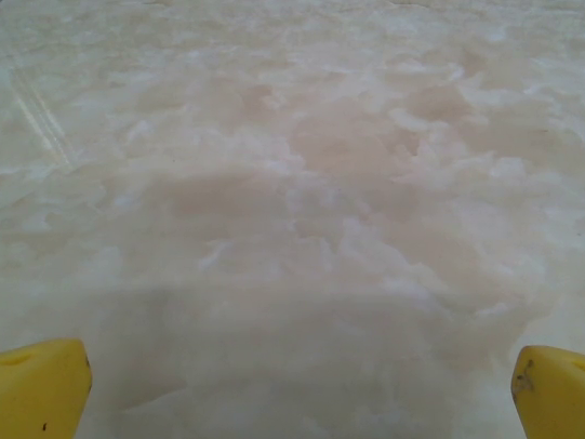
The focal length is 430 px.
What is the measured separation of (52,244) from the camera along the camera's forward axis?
0.20 m

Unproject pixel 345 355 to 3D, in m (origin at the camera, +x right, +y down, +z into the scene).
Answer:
(0.020, 0.050, 0.158)

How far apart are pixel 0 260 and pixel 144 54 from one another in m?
0.18

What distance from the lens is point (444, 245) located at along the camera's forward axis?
0.19m

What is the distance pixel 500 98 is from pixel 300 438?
220 mm

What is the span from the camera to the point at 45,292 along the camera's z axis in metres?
0.18

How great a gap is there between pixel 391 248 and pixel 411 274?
0.049 feet

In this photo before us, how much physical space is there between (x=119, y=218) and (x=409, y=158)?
0.491 feet

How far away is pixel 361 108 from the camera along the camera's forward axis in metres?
0.25

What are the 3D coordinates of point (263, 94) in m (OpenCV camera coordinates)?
(-0.018, -0.078, 0.266)

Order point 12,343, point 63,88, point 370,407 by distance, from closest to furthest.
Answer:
point 370,407 < point 12,343 < point 63,88

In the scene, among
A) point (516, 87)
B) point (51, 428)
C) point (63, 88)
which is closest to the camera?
point (51, 428)

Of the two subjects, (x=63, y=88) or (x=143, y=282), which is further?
(x=63, y=88)

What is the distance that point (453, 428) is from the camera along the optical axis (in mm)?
140

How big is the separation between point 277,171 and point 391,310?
94mm

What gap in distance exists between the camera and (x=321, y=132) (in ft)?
0.79

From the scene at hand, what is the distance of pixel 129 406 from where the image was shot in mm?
151

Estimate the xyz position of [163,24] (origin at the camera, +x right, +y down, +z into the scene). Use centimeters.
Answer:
(-10.2, -15.5, 33.4)

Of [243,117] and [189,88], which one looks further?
[189,88]

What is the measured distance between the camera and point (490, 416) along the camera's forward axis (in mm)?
142

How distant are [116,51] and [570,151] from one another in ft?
1.00

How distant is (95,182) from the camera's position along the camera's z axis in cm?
22.3

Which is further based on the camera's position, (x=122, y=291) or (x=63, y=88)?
(x=63, y=88)
